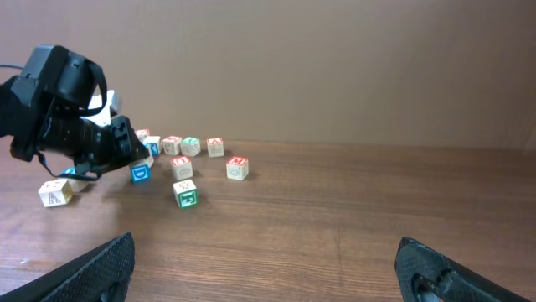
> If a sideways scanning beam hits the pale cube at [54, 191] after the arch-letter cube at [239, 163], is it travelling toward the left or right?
Left.
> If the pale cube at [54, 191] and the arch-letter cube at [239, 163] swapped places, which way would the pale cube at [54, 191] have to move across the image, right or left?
Right.
